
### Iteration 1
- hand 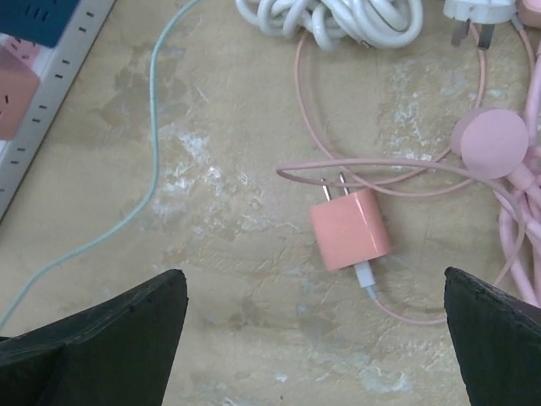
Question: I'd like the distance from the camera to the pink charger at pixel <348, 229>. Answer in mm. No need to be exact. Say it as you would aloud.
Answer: two hundred sixty-three millimetres

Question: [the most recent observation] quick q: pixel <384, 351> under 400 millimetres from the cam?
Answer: yes


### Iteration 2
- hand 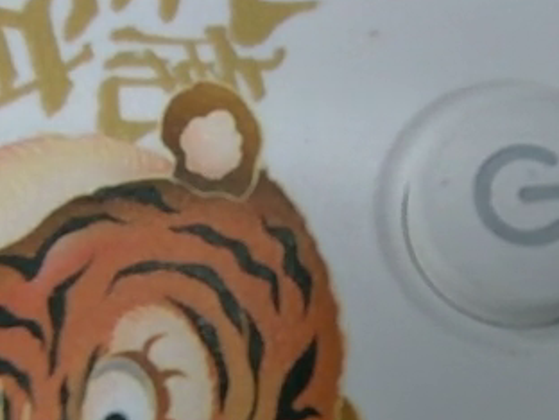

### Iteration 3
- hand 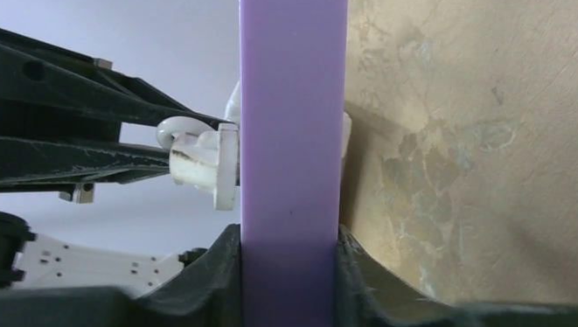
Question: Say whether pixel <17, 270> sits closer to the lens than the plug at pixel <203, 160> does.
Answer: no

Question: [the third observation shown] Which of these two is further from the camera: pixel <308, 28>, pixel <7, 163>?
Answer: pixel <7, 163>

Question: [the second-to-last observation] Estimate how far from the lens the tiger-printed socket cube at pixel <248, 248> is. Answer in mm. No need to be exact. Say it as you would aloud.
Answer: sixty-one millimetres


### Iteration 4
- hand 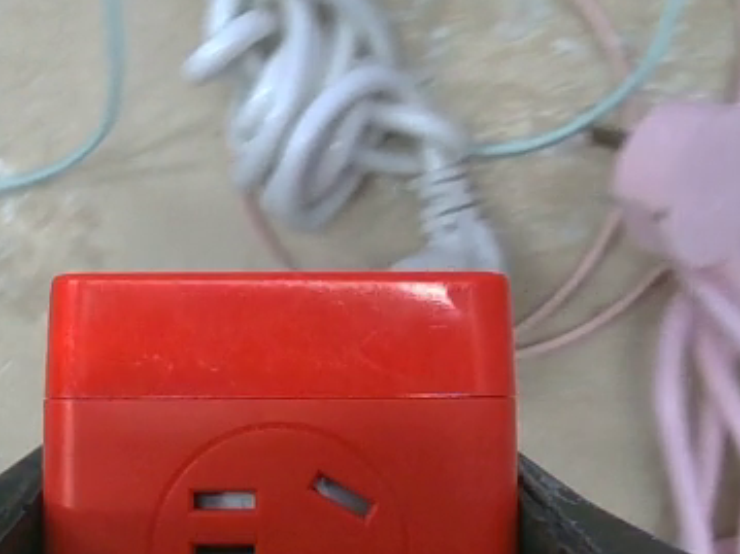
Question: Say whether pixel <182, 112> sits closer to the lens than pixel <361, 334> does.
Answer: no

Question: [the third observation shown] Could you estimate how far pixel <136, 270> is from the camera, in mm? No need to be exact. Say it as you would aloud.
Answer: five hundred sixteen millimetres

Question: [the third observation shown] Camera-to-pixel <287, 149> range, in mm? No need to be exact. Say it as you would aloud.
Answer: one hundred seven millimetres

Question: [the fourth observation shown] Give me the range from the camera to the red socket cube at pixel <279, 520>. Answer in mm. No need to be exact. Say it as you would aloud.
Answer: one hundred five millimetres

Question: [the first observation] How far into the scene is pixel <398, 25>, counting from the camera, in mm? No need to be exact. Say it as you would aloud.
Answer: two hundred thirty-nine millimetres

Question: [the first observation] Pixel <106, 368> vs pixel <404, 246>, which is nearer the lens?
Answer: pixel <106, 368>

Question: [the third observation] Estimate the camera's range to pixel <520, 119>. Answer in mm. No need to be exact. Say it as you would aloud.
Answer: one hundred forty-nine millimetres

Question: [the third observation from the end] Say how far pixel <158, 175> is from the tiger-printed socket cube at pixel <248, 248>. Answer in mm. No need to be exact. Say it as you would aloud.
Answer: ten millimetres

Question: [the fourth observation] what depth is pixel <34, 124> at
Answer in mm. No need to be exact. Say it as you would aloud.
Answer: two hundred ninety-two millimetres

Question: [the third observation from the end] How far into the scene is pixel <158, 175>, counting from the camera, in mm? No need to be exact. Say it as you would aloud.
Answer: sixty-four millimetres

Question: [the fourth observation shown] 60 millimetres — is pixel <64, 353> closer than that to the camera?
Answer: no

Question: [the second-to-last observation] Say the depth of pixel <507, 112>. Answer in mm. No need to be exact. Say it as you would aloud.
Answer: one hundred fifty-six millimetres

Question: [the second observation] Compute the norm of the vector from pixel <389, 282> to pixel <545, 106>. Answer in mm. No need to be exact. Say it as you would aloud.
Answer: eighteen millimetres

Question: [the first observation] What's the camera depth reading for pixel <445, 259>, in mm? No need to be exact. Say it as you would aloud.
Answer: two hundred sixty-four millimetres

